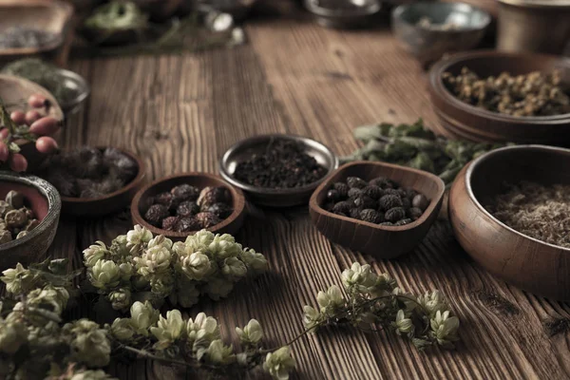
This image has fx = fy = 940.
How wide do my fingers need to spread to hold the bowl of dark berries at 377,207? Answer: about 0.101 m
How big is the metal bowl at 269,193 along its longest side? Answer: about 0.099 m
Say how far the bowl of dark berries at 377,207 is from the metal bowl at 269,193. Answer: about 0.090 m
